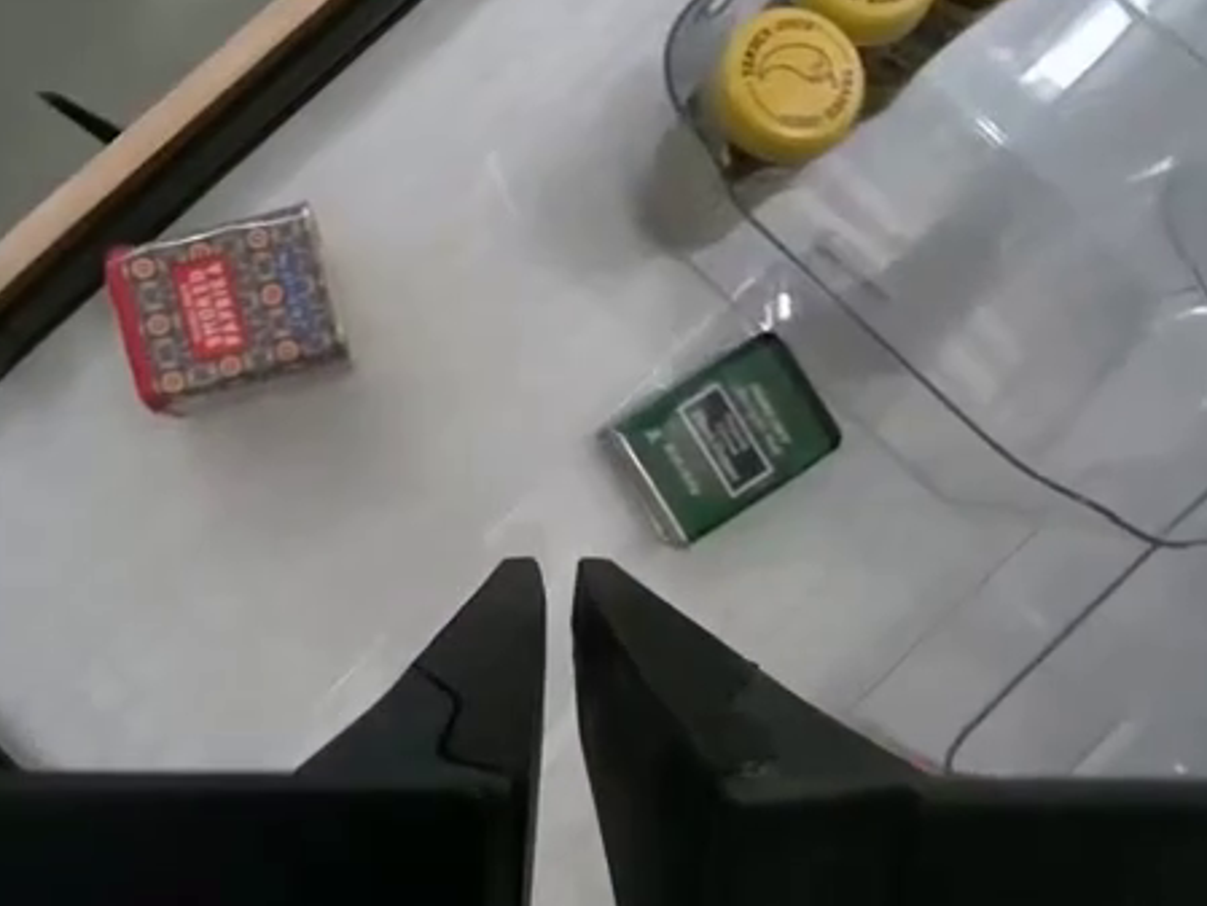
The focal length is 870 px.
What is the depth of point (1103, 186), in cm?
40.5
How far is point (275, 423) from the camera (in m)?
0.38
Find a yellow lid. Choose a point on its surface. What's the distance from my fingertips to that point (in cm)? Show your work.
Where the fingertips would meet: pixel (564, 603), depth ≈ 11.0 cm
Yellow lid: pixel (786, 84), depth ≈ 27.9 cm
Forward = object depth - fingertip depth = 27.9 - 11.0 = 16.9 cm
Right of the fingertips ≈ 8.7 cm
Down from the fingertips ≈ -13.7 cm
Straight-line distance = √(forward² + right² + down²) = √(16.9² + 8.7² + (-13.7)²) = 23.4 cm
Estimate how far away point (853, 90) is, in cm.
28.2
